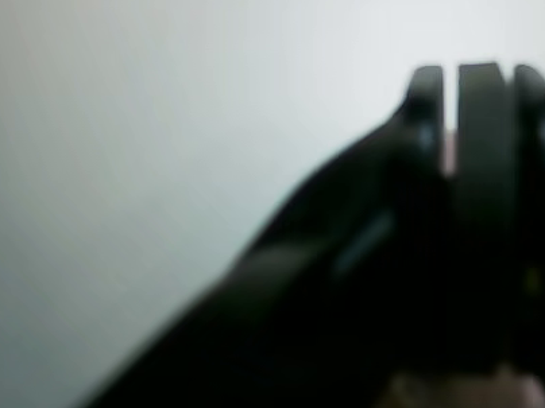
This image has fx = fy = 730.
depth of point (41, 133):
8.7 inches.
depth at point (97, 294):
8.1 inches.
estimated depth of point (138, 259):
8.2 inches.
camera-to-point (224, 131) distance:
8.6 inches.
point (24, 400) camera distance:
7.8 inches.
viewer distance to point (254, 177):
8.4 inches.
